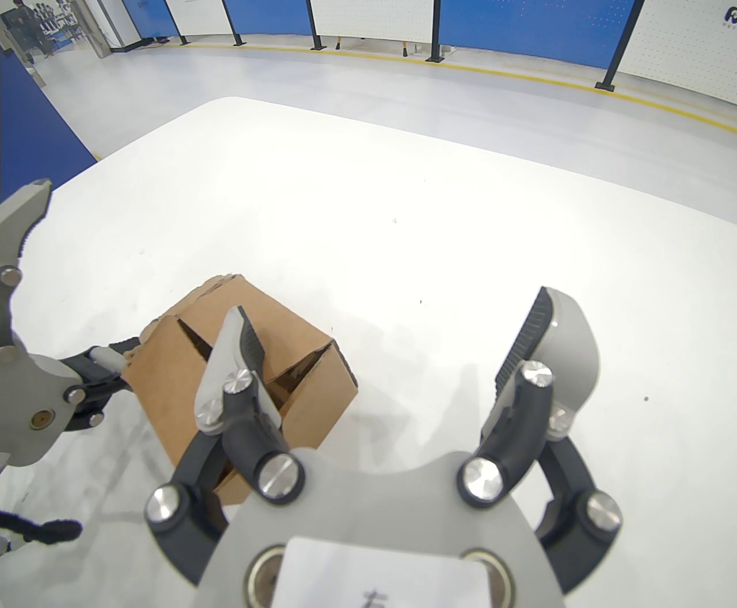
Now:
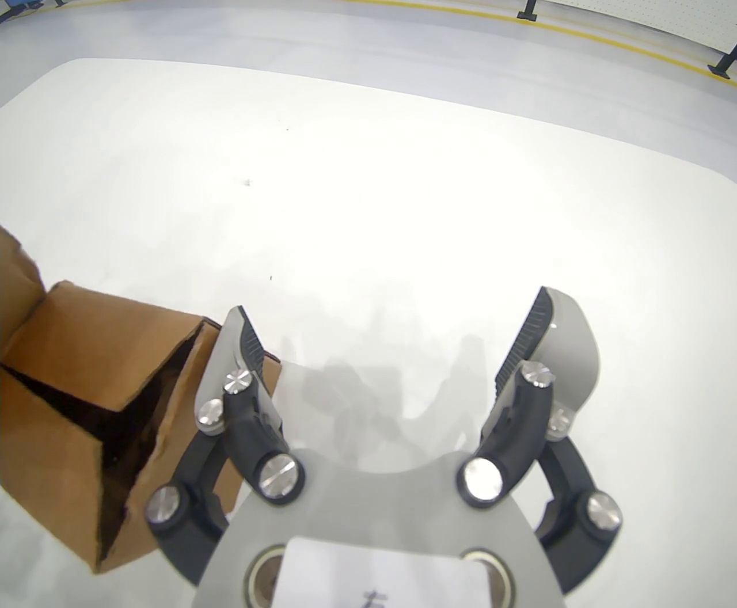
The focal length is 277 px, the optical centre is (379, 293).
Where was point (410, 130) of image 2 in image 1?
[532, 191]
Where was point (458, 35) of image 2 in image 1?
[533, 101]
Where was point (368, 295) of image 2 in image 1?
[508, 328]
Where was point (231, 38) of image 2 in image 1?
[325, 91]
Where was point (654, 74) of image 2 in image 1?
[736, 150]
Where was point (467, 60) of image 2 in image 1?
[542, 123]
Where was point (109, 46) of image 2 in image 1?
[222, 87]
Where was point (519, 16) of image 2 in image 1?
[597, 86]
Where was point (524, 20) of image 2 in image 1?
[601, 90]
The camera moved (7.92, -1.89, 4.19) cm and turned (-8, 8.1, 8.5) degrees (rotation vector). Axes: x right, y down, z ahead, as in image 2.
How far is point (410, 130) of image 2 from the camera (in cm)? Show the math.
Same point in image 1: (532, 191)
Lens distortion: small
With the camera's turn undone = (532, 191) rotated by (8, -8.1, -8.5) degrees = (473, 133)
Parallax in x = 473 - 410 = 63 px
Pixels from centre = 473 - 379 = 94 px
Depth = (focal length * move right - pixels from centre * move ahead) / parallax = (277 * 7.92 - 94 * 4.19) / 63 = (2193.84 - 393.86) / 63 = 1799.98 / 63 = 28.6 cm
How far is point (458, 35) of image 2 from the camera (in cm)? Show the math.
Same point in image 1: (533, 101)
Lens distortion: too large to triangulate
Estimated depth ~ 185.9 cm
